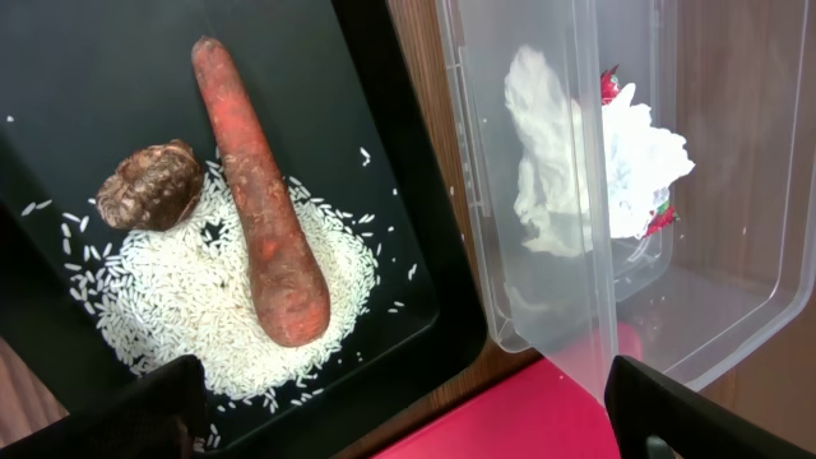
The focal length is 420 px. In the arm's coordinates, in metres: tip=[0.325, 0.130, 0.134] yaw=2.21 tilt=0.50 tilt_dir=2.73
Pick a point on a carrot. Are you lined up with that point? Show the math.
Carrot: pixel (287, 282)
Going straight down, the gripper lands at: (304, 254)
Offset right in the image ~ -0.009 m
Offset up in the image ~ -0.012 m
Image right, in the arm's axes = (cos(yaw), sin(yaw)) = (cos(2.21), sin(2.21)) = (-0.597, 0.803)
Image up, in the arm's axes = (-sin(yaw), cos(yaw)) = (-0.803, -0.597)
Move = offset right * image right + offset up * image up = -0.009 * (-0.597, 0.803) + (-0.012) * (-0.803, -0.597) = (0.015, 0.000) m
Target = tip + move = (0.325, 0.130) + (0.015, 0.000) = (0.340, 0.130) m
Distance to move = sqrt(0.015**2 + 0.000**2) = 0.015 m
Lined up (within 0.02 m)? 0.015 < 0.02, so yes
